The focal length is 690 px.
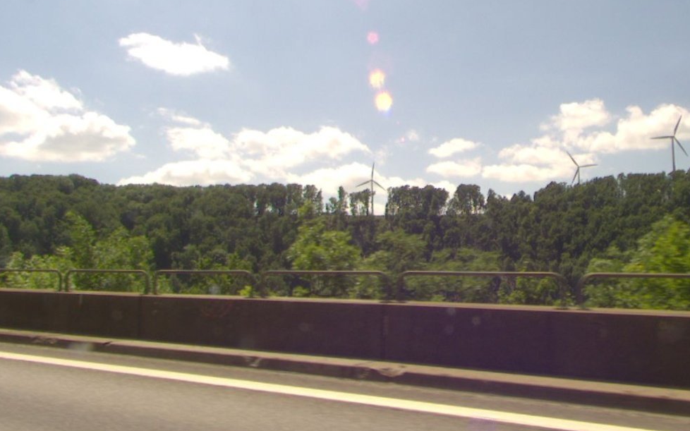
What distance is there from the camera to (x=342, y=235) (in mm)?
16859

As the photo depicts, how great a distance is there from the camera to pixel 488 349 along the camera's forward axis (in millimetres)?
7937

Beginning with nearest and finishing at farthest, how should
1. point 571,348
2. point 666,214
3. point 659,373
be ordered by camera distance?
point 659,373
point 571,348
point 666,214

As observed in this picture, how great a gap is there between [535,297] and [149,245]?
15293mm

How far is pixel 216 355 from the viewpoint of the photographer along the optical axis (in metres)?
9.90

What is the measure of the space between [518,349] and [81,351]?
7189mm

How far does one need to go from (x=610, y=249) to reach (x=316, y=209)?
814cm

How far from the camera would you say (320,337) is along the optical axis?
9.58m

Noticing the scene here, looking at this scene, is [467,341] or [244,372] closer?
[467,341]

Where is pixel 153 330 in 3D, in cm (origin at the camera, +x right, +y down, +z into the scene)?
(-311, 183, 1178)

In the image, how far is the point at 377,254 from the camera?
17.1 metres

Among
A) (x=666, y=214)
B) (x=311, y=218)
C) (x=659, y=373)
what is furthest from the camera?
(x=311, y=218)

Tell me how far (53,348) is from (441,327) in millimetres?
6840

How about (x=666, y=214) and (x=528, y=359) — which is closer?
(x=528, y=359)

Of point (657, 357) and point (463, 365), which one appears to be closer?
point (657, 357)

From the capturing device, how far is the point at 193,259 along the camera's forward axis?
89.9 feet

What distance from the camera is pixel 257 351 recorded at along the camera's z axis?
992cm

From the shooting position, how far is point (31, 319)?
45.7ft

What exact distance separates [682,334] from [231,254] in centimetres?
2271

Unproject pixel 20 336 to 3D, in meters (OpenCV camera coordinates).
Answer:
(-5.65, 2.08, 12.90)

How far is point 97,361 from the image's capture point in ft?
33.9

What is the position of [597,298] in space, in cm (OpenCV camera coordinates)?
(588, 184, 1548)

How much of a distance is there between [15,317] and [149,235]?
14.3 metres
